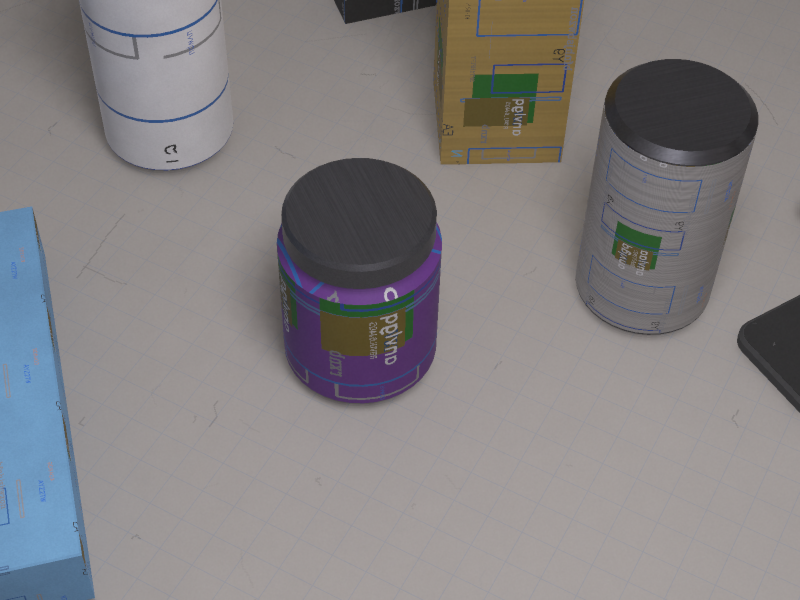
**Tell me how far into the scene the jar at (359, 279) sits, measured from the camera.**
about 59.4 cm

**Tell me how far into the scene the can at (663, 193) sits, measured from the camera.**
about 61.3 cm

**Tell me how far into the scene the surface at (427, 280) sits, measured from the camera.**
about 61.3 cm

**Tell me how far into the scene the surface at (138, 129) sits, measured from the camera.**
about 72.8 cm

**Tell me how far into the scene the surface at (663, 127) sits, measured from the camera.**
about 60.7 cm

**Tell me how far into the scene the surface at (426, 448) sits, measured from the camera.**
about 64.8 cm

**is the surface at (416, 218) further away than 90 cm from cam
Answer yes or no.**
no

